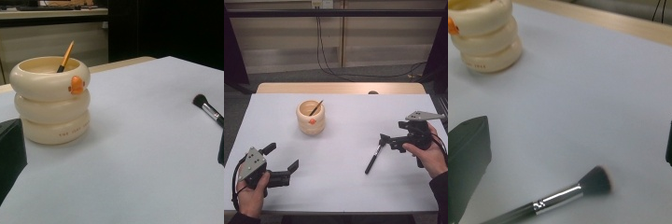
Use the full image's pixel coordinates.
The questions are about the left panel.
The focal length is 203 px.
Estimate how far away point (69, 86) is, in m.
0.23
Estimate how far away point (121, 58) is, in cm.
154.0
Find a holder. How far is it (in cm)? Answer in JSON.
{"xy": [49, 99], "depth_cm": 23.7}
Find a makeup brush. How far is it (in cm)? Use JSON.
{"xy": [207, 109], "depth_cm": 35.8}
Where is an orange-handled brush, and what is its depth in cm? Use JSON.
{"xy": [65, 56], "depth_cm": 29.0}
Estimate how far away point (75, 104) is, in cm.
25.4
